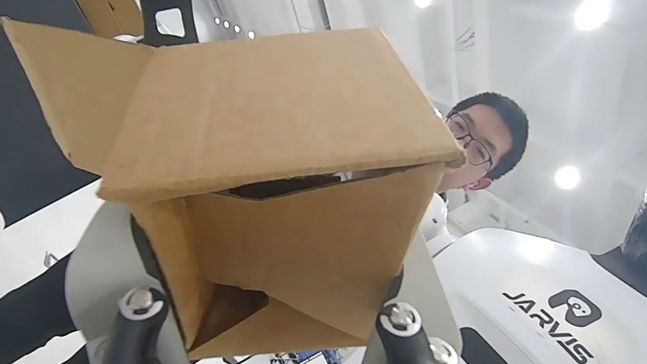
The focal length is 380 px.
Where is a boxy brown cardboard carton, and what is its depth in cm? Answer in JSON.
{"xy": [222, 143], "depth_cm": 8.4}
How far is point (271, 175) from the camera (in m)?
0.08
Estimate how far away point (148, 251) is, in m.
0.09
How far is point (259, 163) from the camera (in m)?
0.08
